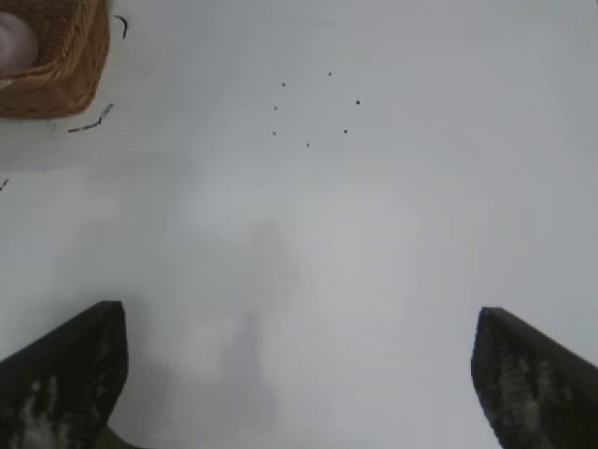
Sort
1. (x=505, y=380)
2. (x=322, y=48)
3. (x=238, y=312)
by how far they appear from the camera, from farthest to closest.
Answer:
1. (x=322, y=48)
2. (x=238, y=312)
3. (x=505, y=380)

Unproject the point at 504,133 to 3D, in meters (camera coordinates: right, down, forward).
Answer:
(0.174, -0.070, 0.417)

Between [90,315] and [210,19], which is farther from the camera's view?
[210,19]

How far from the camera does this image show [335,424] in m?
0.322

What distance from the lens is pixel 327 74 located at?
1.476 ft

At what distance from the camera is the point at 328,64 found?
17.91 inches

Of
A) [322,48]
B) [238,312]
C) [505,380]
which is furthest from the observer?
[322,48]

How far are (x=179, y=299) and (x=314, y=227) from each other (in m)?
0.118

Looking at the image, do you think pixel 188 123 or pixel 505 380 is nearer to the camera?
pixel 505 380

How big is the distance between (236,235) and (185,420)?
0.454 ft

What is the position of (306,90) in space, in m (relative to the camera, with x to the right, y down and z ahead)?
(0.004, -0.115, 0.444)

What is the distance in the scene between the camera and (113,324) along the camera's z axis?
111 mm

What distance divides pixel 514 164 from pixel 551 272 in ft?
0.313

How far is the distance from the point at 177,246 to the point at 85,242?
0.247 feet

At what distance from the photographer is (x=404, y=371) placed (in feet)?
1.099

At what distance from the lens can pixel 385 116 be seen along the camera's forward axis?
0.429 meters

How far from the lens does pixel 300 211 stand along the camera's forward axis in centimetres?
39.2

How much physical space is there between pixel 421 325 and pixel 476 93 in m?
0.221

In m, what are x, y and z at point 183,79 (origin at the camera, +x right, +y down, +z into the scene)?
(-0.112, -0.128, 0.456)

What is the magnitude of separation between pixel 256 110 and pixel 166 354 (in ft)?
0.728

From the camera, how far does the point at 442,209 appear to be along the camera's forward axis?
0.388 meters

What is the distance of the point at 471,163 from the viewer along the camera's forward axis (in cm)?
40.6
